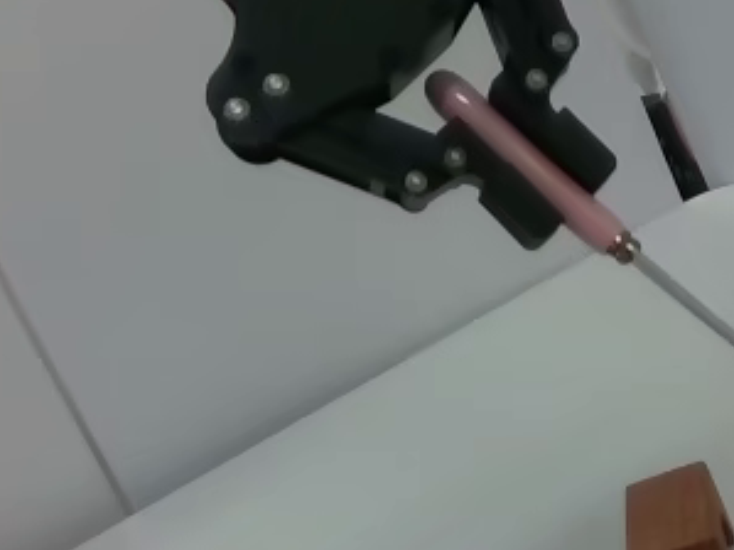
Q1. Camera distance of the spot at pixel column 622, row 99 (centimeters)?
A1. 97 cm

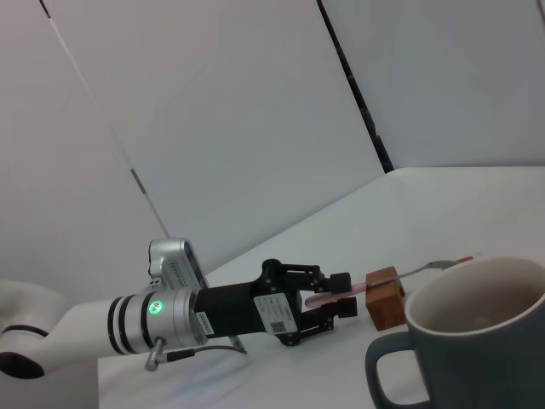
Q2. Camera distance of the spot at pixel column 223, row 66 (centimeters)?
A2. 87 cm

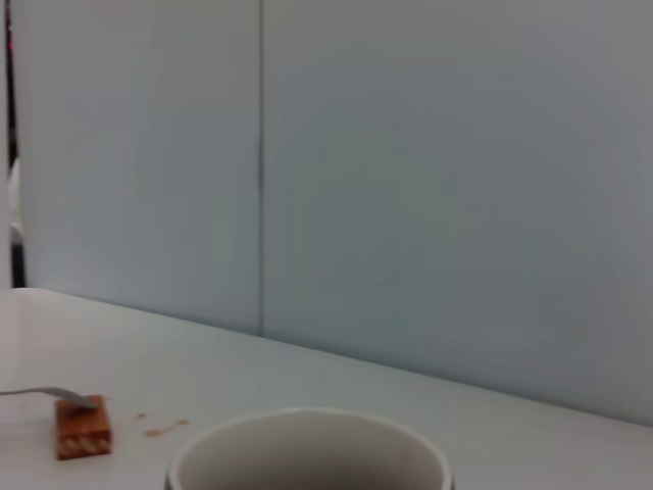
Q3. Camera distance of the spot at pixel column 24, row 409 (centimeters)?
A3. 43 cm

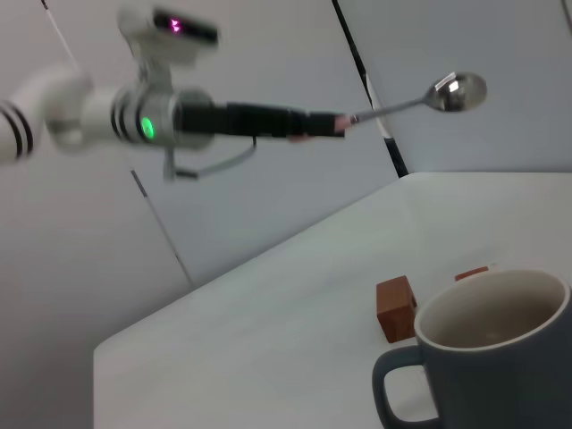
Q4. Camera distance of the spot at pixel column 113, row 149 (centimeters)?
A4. 82 cm

